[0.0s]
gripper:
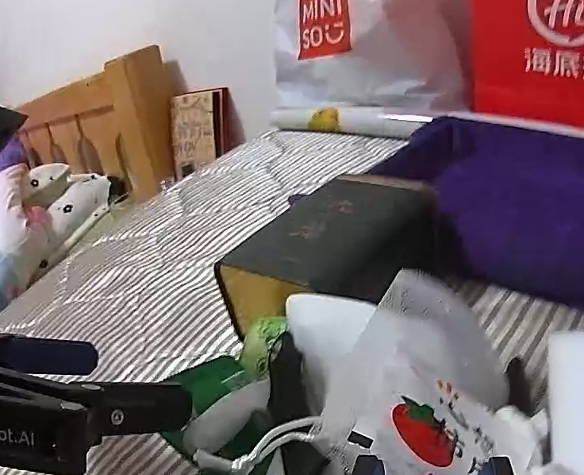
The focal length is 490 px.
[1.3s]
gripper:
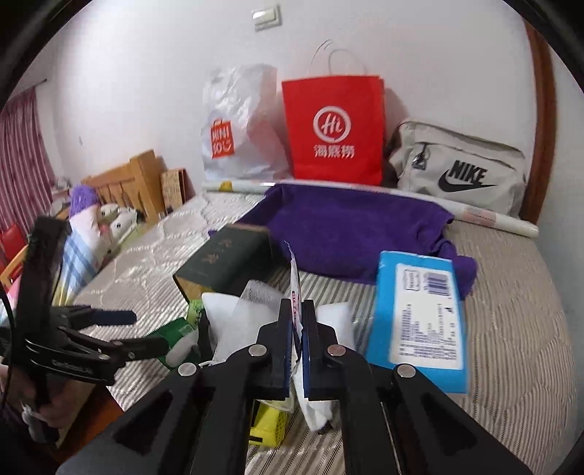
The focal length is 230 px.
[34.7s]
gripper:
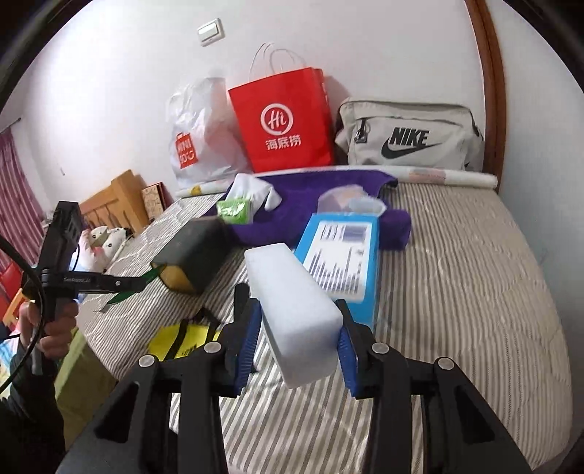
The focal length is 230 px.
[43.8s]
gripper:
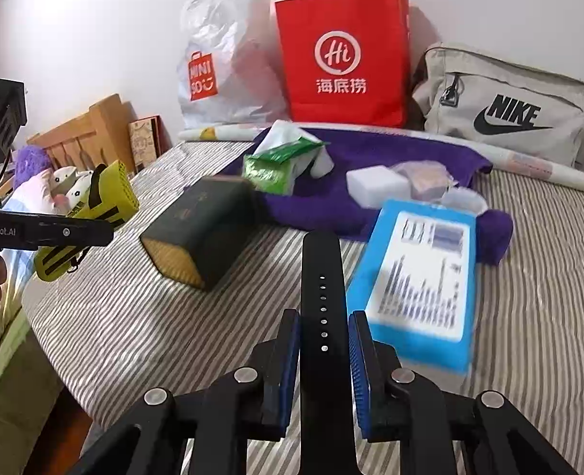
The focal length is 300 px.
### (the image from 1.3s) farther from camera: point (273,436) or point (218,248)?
point (218,248)

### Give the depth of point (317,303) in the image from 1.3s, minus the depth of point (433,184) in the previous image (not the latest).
-146 mm

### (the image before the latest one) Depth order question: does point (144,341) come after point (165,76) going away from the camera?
nope

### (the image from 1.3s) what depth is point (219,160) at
539 mm

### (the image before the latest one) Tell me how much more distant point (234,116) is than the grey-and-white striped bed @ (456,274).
322 mm

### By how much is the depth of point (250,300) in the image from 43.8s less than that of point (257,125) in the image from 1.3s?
206 mm

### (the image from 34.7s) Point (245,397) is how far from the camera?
183 mm

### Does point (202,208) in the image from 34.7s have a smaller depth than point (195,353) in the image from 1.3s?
nope

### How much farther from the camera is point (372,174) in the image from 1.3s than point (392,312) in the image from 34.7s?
260 mm

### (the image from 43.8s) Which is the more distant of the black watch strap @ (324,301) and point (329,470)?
the black watch strap @ (324,301)

